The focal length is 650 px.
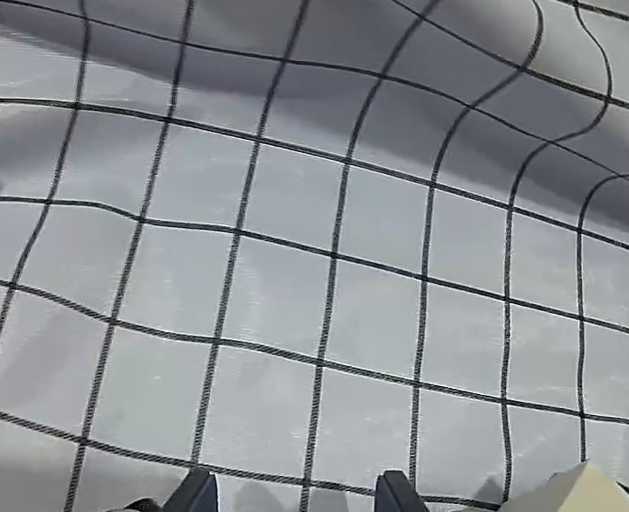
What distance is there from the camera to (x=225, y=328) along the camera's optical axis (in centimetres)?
19.5

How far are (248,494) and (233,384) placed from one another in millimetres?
33

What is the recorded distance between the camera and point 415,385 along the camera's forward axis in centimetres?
20.2

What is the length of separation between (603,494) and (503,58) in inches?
4.89

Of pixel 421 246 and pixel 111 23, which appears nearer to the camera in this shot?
pixel 111 23

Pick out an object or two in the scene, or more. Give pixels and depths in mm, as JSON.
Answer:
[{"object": "cloth", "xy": [125, 115], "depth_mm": 210}, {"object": "white block", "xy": [577, 501], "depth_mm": 142}]

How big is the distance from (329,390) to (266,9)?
116 mm

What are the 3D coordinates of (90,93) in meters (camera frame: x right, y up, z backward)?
(-0.074, 0.055, -0.203)

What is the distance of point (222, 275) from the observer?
0.668ft

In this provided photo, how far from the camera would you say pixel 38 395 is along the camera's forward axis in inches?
6.55

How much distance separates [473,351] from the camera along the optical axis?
213mm

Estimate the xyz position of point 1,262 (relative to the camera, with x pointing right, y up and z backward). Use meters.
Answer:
(-0.095, 0.000, -0.183)

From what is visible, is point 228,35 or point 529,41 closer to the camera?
point 529,41

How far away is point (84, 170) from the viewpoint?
20.8 cm

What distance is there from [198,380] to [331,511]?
0.05 m

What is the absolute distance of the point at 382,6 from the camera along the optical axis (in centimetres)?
17.9

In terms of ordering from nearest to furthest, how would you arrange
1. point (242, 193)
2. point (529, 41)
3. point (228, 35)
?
point (529, 41) < point (228, 35) < point (242, 193)

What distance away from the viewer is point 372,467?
18.4 cm
